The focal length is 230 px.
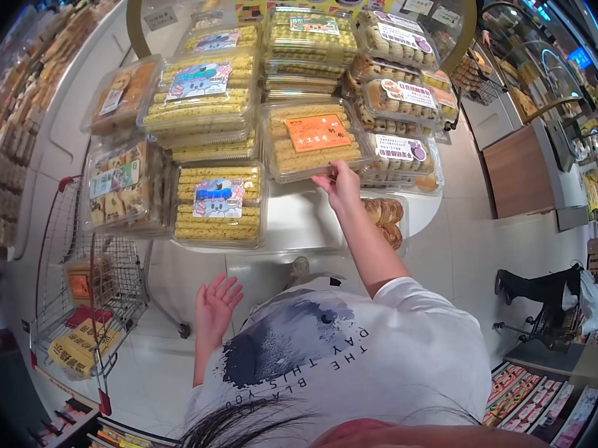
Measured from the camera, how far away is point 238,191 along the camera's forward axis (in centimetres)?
51.7

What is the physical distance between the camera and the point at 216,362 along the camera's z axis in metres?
0.26

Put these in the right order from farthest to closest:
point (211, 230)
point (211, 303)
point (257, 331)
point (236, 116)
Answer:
point (211, 230)
point (211, 303)
point (236, 116)
point (257, 331)

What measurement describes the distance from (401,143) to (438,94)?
32.0cm

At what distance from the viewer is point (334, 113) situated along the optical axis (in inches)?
19.74

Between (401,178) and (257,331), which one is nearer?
(257,331)

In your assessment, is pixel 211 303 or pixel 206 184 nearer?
pixel 211 303

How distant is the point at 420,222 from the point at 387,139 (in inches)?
17.39

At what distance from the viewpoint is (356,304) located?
0.870 feet

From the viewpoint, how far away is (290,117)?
48.3 cm

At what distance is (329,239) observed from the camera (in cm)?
72.2

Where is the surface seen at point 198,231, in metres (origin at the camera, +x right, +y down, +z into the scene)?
(-0.236, 0.019, 0.503)

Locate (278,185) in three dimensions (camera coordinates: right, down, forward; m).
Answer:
(-0.069, -0.126, 0.747)

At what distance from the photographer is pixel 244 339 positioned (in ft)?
0.94

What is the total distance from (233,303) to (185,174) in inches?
12.98

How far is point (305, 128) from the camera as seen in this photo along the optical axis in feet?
1.52

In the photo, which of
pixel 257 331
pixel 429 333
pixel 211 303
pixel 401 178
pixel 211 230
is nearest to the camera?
pixel 429 333

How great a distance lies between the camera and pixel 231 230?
20.21 inches

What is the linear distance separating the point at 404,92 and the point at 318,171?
0.29 meters

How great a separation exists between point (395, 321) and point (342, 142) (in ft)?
1.24

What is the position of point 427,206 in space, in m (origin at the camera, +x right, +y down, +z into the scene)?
(0.505, -0.068, 0.800)

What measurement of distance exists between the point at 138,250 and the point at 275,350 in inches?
34.79

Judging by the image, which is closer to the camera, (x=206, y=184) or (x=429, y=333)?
(x=429, y=333)
